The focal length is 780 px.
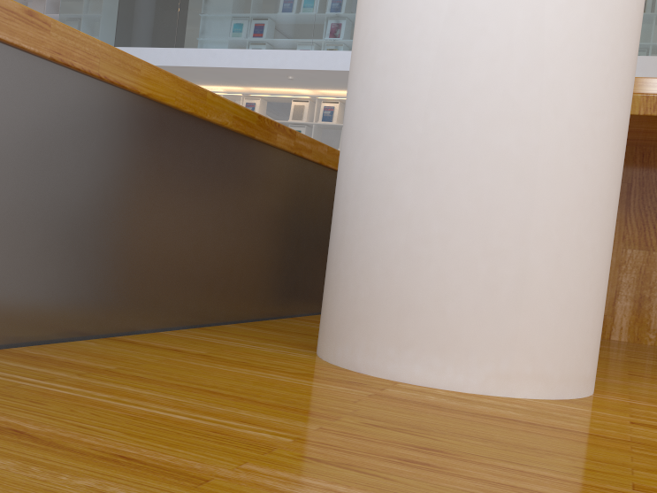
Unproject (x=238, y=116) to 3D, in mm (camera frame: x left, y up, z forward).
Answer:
(166, 238, 1447)

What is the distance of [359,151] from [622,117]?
1.21 ft

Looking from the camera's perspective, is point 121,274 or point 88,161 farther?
point 121,274

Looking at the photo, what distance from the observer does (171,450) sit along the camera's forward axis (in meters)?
0.59

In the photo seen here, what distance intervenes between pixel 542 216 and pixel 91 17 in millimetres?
10171

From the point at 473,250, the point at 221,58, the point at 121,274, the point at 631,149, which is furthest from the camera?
the point at 221,58

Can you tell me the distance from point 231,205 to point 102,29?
945cm

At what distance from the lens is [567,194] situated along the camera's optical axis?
3.43 feet

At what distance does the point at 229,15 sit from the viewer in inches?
373

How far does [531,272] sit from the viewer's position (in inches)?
40.6

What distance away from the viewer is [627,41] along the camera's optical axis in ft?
3.59

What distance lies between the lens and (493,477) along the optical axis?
0.63 metres

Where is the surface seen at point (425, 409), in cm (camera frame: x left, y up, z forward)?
(-11, -18, 88)

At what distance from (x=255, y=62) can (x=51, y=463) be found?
8994mm

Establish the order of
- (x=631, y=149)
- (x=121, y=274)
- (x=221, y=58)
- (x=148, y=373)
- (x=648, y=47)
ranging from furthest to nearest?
(x=221, y=58) > (x=648, y=47) > (x=631, y=149) > (x=121, y=274) > (x=148, y=373)

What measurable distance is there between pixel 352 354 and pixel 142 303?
14.1 inches

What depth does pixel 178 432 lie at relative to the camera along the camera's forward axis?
650 mm

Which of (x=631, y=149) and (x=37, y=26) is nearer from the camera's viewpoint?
(x=37, y=26)

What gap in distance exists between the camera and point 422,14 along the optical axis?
42.0 inches

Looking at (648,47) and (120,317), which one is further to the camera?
(648,47)

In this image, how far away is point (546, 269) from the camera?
1.04 meters

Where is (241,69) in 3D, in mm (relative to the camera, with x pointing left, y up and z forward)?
(1028, 2091, 9355)

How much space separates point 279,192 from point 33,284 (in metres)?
0.75
